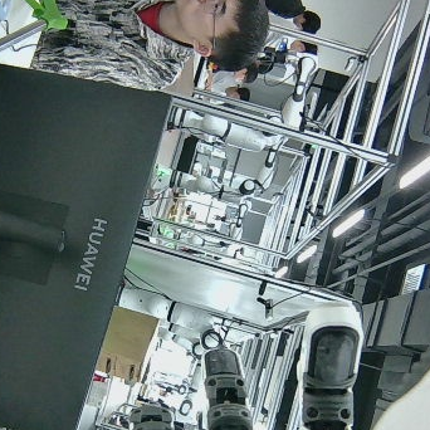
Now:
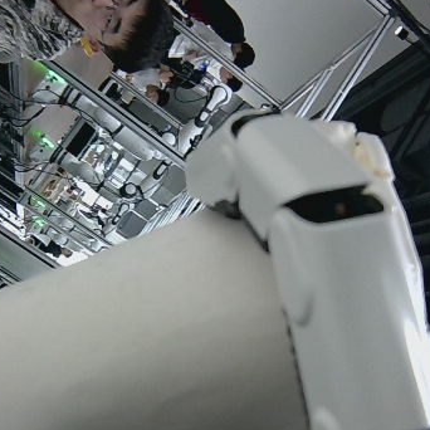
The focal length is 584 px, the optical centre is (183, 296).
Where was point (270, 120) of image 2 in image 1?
moved
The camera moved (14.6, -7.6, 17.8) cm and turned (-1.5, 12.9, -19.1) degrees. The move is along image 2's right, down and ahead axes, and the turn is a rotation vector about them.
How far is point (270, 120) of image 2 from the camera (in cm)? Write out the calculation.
Match in image 1: it moved, so can't triangulate
Depth ≈ 10.5 cm
